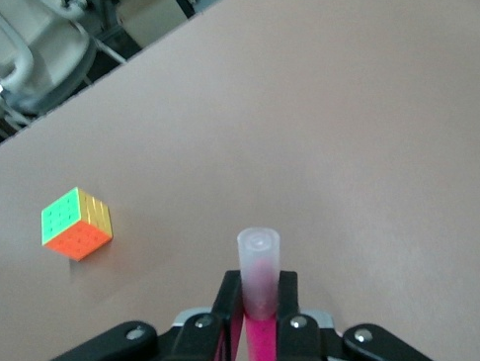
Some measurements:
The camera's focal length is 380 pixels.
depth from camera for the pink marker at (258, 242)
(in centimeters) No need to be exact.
14 cm
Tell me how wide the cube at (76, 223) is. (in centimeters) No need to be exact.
9 cm
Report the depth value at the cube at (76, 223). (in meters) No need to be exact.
0.48 m
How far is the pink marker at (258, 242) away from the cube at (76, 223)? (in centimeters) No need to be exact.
42 cm
